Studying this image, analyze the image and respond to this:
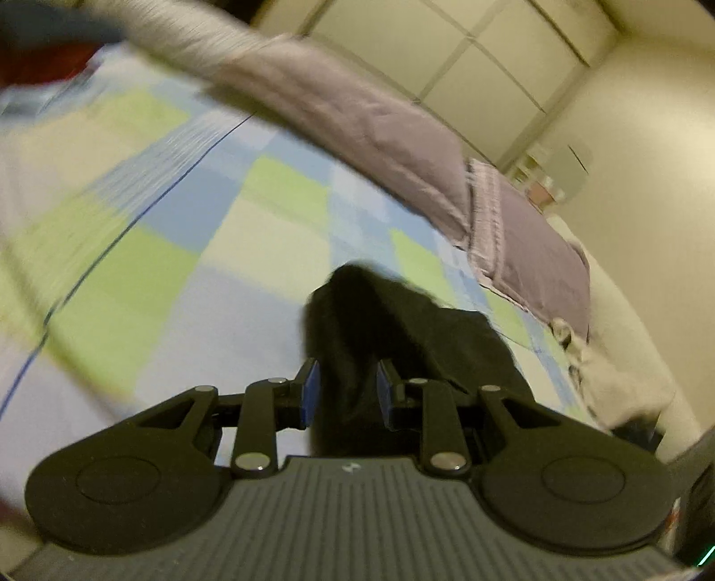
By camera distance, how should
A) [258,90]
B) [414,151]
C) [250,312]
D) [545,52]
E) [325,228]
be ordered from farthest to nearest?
[545,52] > [414,151] > [258,90] > [325,228] > [250,312]

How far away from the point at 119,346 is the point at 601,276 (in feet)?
5.37

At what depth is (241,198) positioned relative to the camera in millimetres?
408

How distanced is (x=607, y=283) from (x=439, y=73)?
5.121ft

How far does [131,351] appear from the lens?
186 mm

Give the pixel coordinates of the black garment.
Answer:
(402,326)

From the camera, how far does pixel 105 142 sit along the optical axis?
300 mm

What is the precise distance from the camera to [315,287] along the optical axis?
37.2 cm

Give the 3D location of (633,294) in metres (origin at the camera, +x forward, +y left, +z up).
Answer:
(1.171, -1.307, -0.009)

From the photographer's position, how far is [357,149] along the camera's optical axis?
71.1 centimetres

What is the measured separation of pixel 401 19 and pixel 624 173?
155.3 cm

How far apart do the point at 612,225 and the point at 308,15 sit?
2002 mm

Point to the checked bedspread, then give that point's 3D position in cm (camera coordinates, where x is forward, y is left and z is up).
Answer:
(179, 250), at (27.7, 15.6, 3.7)

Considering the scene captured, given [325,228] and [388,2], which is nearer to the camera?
[325,228]

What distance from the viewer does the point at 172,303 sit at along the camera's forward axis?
0.24 m

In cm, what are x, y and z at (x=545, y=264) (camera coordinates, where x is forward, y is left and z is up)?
(97.0, -62.6, 9.1)

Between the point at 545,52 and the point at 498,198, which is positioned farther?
the point at 545,52

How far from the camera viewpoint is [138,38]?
0.50 metres

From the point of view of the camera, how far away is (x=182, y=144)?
0.41 m
